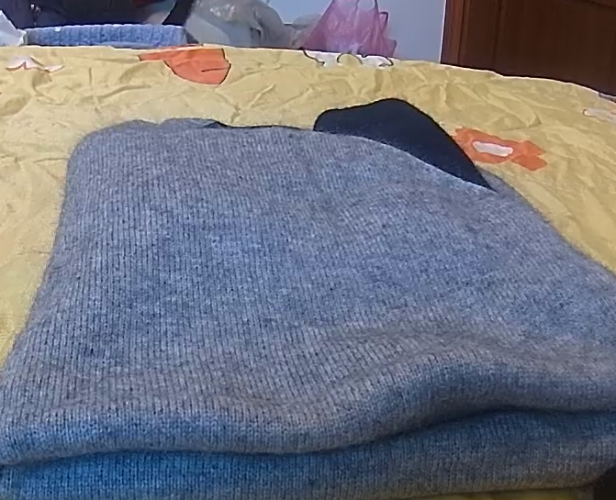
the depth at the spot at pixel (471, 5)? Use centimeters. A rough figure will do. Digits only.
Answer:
238
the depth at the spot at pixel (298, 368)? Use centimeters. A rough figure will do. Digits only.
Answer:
18
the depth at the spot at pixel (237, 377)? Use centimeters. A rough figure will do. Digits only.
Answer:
17
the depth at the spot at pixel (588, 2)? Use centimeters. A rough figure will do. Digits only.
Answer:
240
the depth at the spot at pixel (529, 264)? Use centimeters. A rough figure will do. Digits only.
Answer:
21
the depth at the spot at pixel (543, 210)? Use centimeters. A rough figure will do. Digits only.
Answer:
38
